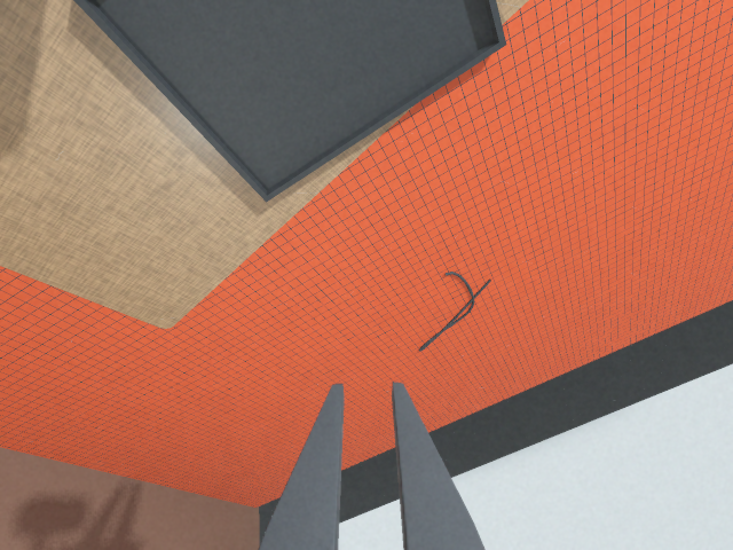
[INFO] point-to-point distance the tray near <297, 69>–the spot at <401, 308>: 337 millimetres
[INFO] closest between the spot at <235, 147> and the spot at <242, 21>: The spot at <242, 21>
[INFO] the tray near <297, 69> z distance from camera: 303 millimetres
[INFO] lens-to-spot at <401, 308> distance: 542 millimetres
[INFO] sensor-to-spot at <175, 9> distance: 262 millimetres
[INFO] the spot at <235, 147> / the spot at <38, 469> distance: 631 millimetres
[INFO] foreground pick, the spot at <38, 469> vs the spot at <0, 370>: The spot at <0, 370>
